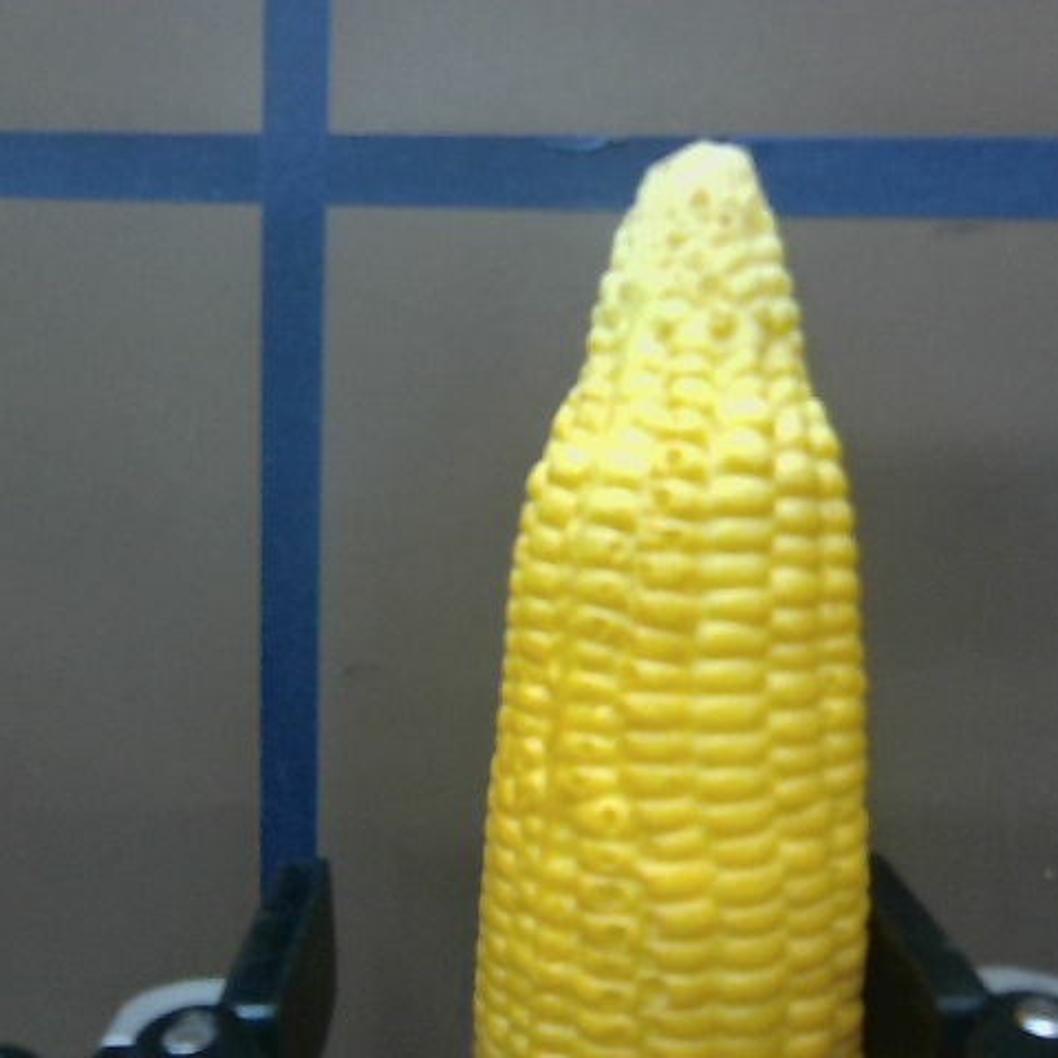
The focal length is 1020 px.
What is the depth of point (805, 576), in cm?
11.4
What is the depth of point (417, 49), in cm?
14.0
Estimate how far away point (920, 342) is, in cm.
13.5
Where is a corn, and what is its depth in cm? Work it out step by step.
Pixel: (688, 730)
Edge pixels: (509, 596), (859, 612)
Size in the image = √((859 - 509)² + (612 - 596)²) = 350 px
Real size ≈ 4.1 cm
Distance from the camera = focal length × real size / size in the image = 1020 × 4.1 / 350 = 11.9 cm
